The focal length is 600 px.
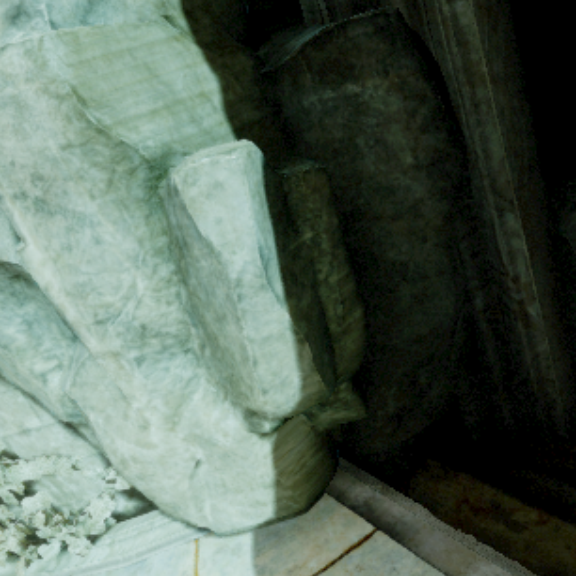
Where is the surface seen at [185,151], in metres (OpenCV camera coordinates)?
(-0.57, -0.82, 3.71)

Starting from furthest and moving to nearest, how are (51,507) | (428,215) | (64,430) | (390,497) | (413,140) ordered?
(51,507)
(64,430)
(390,497)
(428,215)
(413,140)

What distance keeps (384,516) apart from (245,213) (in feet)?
8.36

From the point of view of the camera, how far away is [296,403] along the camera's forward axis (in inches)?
160

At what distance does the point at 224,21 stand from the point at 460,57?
1.58 m

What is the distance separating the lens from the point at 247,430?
4487mm

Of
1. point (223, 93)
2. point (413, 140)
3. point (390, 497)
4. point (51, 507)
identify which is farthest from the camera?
point (51, 507)

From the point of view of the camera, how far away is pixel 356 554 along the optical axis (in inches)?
171

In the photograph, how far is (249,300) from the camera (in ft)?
11.9

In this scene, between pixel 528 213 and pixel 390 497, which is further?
pixel 390 497

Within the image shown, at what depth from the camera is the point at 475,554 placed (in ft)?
12.7

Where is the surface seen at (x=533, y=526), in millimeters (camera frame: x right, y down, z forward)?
(1734, 1665, 4032)

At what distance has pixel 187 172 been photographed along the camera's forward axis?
11.3 feet

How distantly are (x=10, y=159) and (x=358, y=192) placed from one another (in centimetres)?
212

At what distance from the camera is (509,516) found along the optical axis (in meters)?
4.19

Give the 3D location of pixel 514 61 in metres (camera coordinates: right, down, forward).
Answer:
(1.57, -1.57, 3.90)

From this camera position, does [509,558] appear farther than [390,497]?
No

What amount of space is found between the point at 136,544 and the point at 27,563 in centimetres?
101

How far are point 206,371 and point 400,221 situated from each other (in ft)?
5.74

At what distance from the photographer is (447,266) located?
4.63 m

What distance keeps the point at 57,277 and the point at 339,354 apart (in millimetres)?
1871

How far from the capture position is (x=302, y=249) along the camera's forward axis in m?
3.98

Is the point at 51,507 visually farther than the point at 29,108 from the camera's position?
Yes
